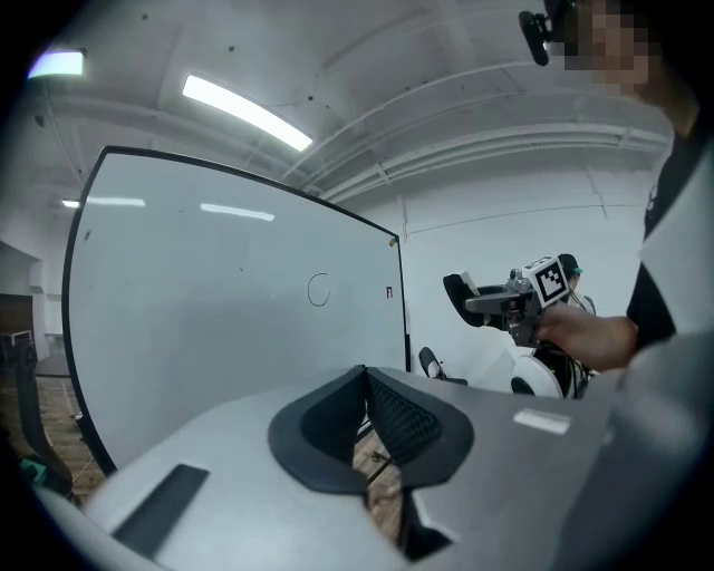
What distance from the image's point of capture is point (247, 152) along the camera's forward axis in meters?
1.93

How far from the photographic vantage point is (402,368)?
0.88m

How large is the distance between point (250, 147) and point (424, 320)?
3506 millimetres

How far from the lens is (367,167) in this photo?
2.33 m

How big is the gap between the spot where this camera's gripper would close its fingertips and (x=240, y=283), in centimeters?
38.7

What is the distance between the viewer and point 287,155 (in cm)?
229.9

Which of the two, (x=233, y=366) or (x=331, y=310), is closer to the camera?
(x=233, y=366)

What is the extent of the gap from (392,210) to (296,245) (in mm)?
2182

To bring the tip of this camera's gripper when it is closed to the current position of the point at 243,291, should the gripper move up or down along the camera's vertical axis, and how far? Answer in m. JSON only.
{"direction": "up", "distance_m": 0.035}

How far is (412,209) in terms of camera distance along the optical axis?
2132mm

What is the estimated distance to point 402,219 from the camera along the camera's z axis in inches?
87.39

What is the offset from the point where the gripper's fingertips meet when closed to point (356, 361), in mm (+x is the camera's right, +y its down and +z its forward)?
(-20, 250, 512)

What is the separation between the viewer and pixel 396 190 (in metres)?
2.28

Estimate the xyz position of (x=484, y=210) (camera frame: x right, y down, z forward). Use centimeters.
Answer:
(141.4, -83.9, 156.0)

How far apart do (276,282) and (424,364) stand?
1.70m

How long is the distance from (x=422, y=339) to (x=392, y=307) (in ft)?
4.40

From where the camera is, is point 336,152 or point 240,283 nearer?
point 240,283

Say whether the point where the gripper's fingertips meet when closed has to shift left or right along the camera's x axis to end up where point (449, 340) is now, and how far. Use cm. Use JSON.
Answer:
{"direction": "right", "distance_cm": 100.2}

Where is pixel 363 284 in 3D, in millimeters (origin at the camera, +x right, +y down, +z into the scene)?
(15, 3, 694)

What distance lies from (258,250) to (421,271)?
6.334 feet

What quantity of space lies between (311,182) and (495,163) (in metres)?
2.65

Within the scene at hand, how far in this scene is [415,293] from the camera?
204.4 centimetres

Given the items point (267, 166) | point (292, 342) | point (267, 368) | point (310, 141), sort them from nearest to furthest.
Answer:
point (267, 368) < point (292, 342) < point (310, 141) < point (267, 166)

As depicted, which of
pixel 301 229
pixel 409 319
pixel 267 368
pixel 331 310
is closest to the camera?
pixel 267 368

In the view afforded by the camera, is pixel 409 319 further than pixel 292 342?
Yes

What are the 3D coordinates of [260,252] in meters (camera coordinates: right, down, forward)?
(-0.258, -0.083, 0.399)

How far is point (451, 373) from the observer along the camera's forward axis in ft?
5.40
